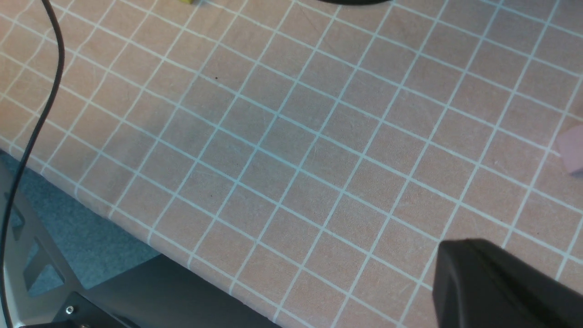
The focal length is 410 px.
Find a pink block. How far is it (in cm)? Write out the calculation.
Location: (570, 139)
Edges: (569, 129), (569, 172)
Size in the image = 172 - 129 = 43 px
Real size ~ 3.6 cm
Distance = focal length * real size / size in the image = 410 * 3.6 / 43 = 34.3 cm
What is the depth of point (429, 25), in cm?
40.2
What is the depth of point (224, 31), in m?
0.424
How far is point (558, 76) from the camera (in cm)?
37.5
